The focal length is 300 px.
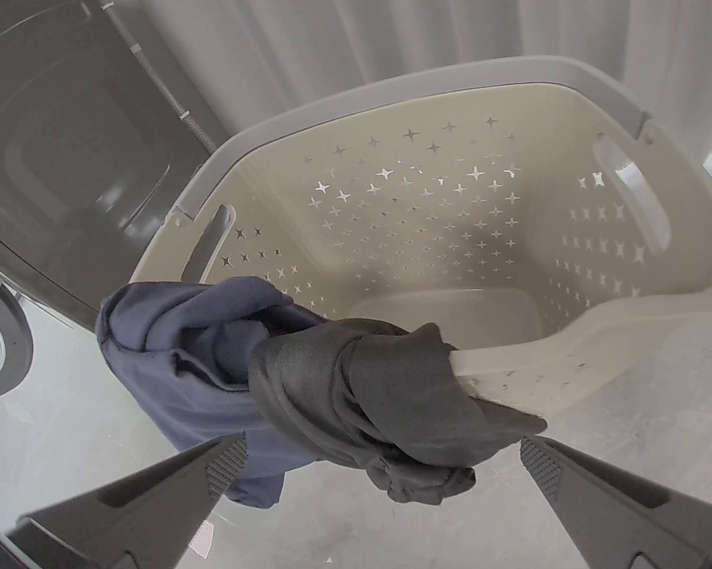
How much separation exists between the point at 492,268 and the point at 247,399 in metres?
0.39

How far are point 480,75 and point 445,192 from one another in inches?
5.34

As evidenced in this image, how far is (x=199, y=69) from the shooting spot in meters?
0.50

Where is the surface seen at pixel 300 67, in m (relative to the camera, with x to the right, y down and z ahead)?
(-0.110, -0.413, 0.485)

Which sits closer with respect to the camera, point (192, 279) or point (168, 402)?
point (168, 402)

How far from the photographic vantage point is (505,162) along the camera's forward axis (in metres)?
0.27

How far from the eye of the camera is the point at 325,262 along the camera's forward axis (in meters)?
0.45

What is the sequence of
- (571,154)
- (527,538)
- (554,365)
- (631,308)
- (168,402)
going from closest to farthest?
(631,308)
(554,365)
(168,402)
(571,154)
(527,538)

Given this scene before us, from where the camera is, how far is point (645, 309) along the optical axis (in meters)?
0.08

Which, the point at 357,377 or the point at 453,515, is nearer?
the point at 357,377

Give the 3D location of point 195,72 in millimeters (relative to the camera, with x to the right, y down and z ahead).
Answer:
(-345, -446, 502)

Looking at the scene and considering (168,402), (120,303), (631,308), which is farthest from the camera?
(120,303)

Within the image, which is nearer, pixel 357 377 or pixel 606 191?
pixel 357 377

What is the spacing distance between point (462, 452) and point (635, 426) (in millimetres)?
306

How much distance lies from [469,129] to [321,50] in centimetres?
41.4

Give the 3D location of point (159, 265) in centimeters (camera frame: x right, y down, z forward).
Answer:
(-16.8, -1.7, 22.8)

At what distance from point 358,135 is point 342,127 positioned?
0.059 feet

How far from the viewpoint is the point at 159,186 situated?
0.43 m

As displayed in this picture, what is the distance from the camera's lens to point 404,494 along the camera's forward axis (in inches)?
7.96

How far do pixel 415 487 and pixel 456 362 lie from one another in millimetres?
152

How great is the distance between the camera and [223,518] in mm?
402

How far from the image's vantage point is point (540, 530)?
0.25 metres

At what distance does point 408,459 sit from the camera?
18.6cm
